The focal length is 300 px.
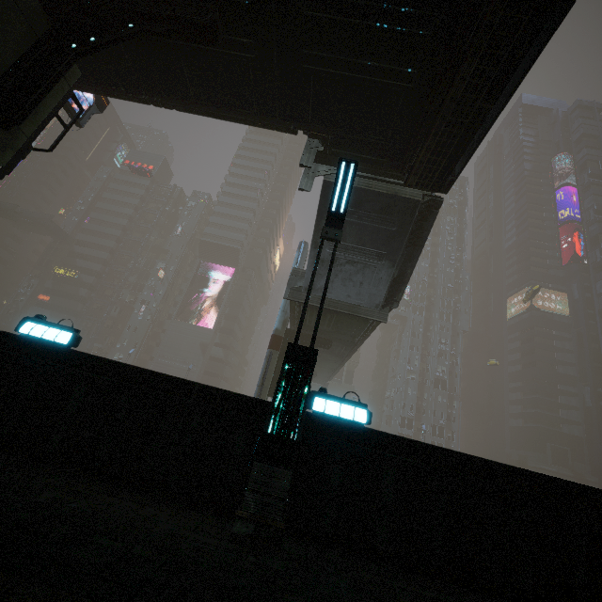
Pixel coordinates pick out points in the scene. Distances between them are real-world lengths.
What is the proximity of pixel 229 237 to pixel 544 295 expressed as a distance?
7370 cm

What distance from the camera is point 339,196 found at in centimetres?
681

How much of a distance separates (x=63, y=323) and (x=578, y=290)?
4361 inches

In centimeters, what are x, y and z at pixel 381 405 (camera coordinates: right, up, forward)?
(1932, -2520, 7231)

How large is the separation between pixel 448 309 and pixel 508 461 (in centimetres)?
3356

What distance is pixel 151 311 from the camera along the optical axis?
6350cm

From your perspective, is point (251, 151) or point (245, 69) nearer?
point (245, 69)

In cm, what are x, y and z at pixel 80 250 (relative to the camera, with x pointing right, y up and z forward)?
(-4777, 1090, 6519)

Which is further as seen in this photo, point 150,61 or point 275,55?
point 150,61

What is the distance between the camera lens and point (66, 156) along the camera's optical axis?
78188 mm

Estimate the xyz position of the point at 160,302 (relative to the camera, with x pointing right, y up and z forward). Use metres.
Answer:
(-30.22, -0.30, 64.69)

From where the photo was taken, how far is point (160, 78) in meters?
10.1

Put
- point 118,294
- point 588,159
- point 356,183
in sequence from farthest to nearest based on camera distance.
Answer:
point 588,159, point 118,294, point 356,183

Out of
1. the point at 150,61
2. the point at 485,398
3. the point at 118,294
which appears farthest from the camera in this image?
the point at 485,398

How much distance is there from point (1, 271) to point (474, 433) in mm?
117590

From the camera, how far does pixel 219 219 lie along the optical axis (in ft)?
221

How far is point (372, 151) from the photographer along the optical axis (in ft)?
35.1

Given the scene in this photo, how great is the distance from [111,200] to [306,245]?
67.9 meters

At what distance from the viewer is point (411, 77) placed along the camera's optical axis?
27.3 ft

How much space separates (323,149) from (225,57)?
4.30 meters

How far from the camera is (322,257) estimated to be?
14836mm

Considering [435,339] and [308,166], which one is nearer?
[308,166]

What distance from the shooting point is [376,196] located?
12766 mm
